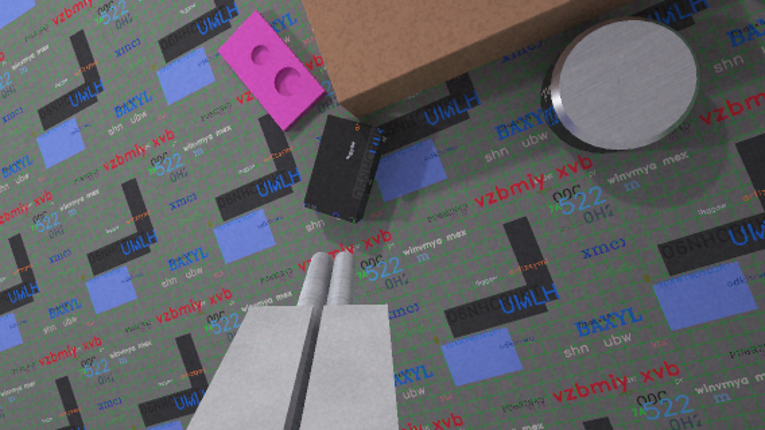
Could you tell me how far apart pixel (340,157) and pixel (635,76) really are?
20 cm
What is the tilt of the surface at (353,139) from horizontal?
0°
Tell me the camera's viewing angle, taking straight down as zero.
10°
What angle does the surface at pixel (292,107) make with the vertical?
90°
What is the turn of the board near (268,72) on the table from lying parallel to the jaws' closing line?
51°
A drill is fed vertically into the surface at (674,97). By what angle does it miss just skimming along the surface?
90°
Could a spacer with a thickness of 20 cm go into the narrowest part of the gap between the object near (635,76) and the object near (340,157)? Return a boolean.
False
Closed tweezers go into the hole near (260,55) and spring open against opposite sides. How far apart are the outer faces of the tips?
2 cm
